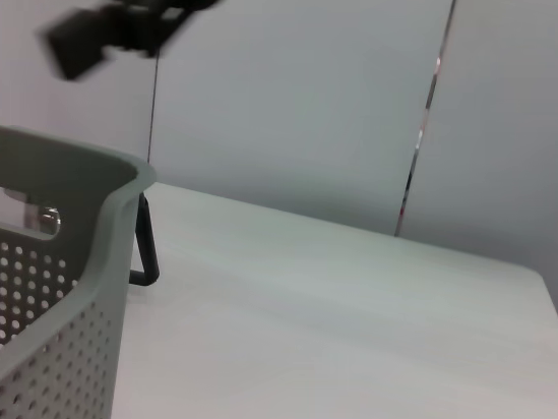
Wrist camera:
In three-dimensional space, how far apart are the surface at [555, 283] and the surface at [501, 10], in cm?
39.3 cm
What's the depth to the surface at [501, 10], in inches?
31.8 in
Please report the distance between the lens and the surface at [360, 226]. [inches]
36.1 in
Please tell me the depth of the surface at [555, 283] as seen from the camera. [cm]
90.0 cm
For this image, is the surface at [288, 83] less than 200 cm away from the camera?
yep
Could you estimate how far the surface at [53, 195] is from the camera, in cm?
36.6 cm
